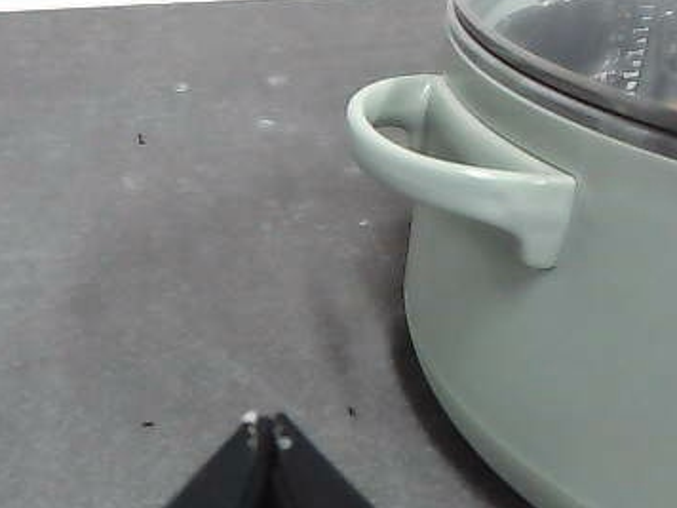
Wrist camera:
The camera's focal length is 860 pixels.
Depth of the point at (588, 168) from the viewer? Reply in plain English. -> 7.9 inches from the camera.
I'm wondering how far the point at (567, 39) is from the point at (196, 274). Reply in plain English. -> They're about 7.1 inches apart.
Camera distance of the point at (261, 4)? Reply in plain English. -> The camera is 28.6 inches from the point at (261, 4).
The point at (643, 459) and the point at (38, 185): which is further from the camera? Reply in plain English. -> The point at (38, 185), it's more distant.
